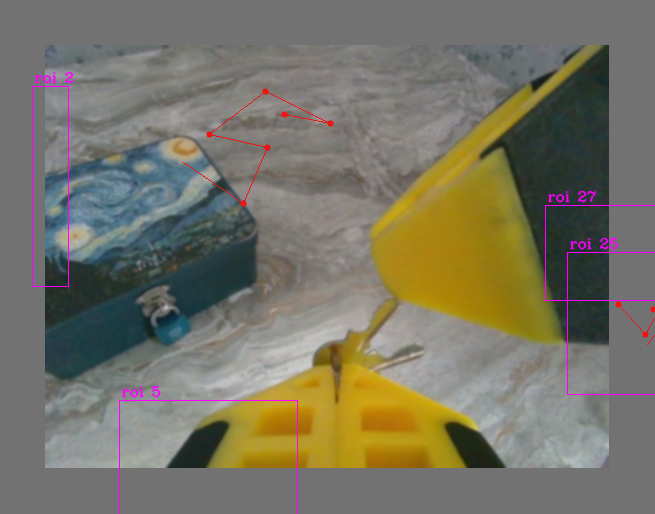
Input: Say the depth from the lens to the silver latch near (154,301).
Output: 237 mm
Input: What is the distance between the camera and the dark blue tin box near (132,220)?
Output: 247 mm
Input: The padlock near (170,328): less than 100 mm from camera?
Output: no
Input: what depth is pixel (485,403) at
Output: 289 mm
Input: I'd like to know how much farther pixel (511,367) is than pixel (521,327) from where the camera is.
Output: 250 mm
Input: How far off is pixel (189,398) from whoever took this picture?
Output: 257 mm
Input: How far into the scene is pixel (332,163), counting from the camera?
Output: 423 mm
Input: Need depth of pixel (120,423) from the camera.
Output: 242 mm
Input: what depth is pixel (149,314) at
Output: 247 mm
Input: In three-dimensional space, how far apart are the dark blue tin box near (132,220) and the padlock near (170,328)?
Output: 84 mm
